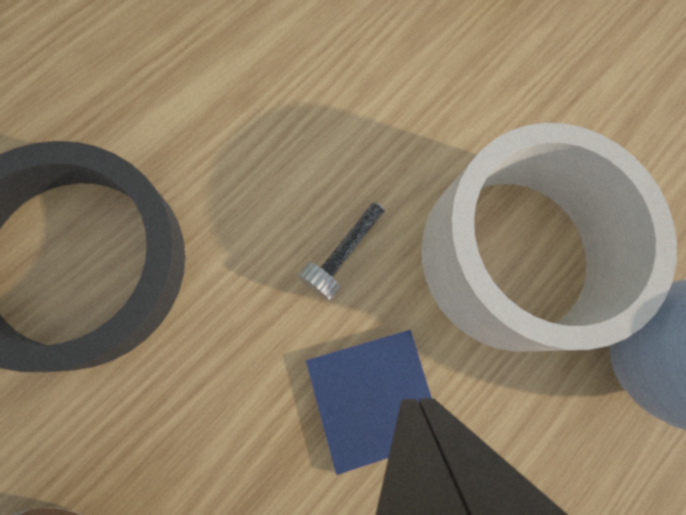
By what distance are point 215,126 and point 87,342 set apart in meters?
0.117

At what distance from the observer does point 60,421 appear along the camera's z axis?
0.664ft

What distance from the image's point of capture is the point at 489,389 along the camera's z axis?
8.72 inches

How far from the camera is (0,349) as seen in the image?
0.604ft

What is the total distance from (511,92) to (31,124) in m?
0.243

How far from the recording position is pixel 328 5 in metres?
0.257

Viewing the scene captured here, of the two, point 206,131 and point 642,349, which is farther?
point 206,131

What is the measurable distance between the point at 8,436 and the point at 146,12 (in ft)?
0.692

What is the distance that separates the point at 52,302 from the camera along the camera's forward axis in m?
0.212

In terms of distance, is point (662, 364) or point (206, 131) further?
point (206, 131)

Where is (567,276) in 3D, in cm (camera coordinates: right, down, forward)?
(11.2, 0.9, 23.7)

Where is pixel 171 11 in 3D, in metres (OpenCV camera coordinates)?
(-0.089, -0.128, 0.247)

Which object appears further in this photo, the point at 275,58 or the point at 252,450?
the point at 275,58

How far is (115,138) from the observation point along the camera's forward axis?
9.08 inches

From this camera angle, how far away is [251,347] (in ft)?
0.708

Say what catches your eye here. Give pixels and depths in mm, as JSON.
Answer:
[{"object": "bolt", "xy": [324, 274], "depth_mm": 207}, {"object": "tile", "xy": [365, 396], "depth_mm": 211}]

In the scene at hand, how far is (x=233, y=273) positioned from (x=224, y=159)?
5.7 centimetres

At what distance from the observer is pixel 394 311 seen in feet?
0.739
